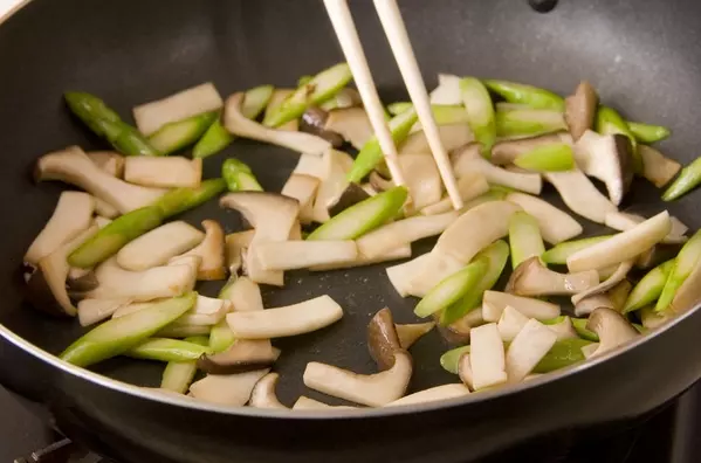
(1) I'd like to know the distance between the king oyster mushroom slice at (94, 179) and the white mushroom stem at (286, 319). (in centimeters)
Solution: About 11.4 centimeters.
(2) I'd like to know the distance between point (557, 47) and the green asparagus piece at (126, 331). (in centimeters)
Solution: About 23.6 centimeters.
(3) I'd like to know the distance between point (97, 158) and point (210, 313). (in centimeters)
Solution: About 10.9 centimeters.
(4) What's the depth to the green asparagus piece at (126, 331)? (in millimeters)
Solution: About 538 millimeters.
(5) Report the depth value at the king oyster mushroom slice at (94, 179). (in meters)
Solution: About 0.604 meters.
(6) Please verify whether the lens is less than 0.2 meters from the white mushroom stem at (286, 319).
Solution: No.
